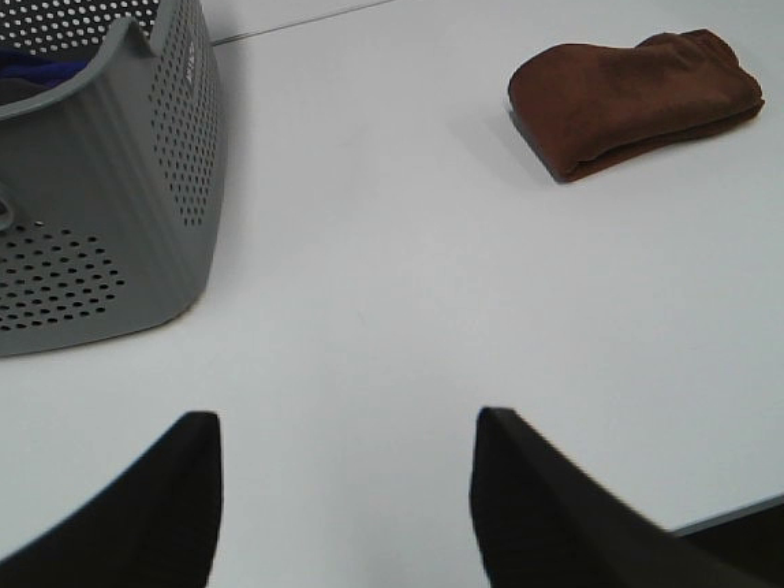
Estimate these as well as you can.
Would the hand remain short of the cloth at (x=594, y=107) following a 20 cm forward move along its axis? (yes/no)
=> yes
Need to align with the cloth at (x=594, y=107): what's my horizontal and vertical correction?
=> 18.6 cm right and 1.5 cm up should do it.
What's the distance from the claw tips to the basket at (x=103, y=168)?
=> My estimate: 28.2 cm.
